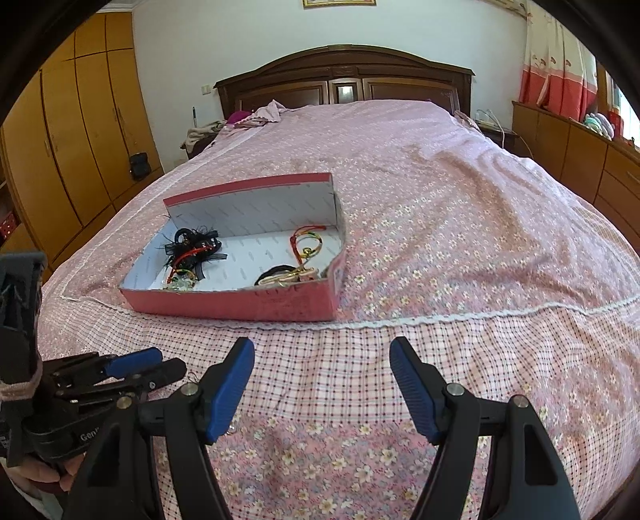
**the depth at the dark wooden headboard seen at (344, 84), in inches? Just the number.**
55

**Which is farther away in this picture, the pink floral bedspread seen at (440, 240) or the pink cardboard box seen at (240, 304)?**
pink floral bedspread

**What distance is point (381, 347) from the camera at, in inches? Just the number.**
8

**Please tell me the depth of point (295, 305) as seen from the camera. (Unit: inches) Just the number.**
8

